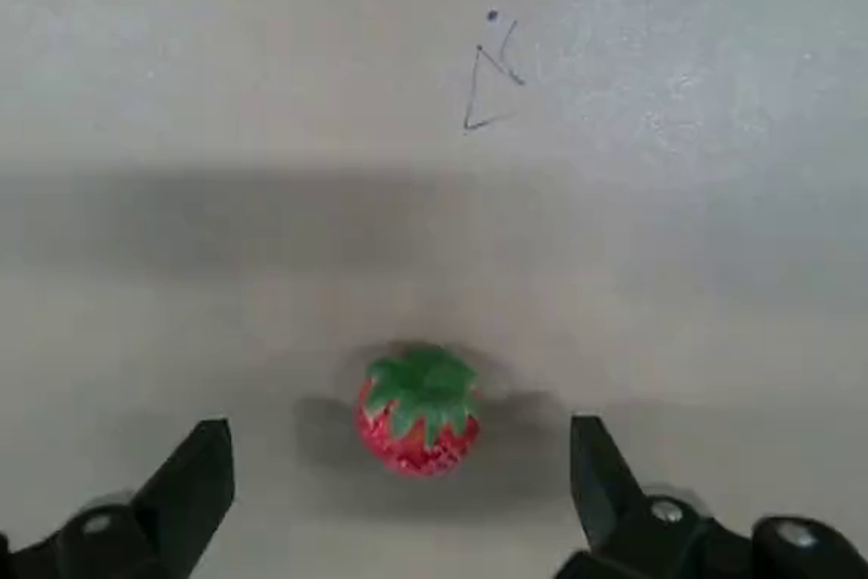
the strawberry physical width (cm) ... 3
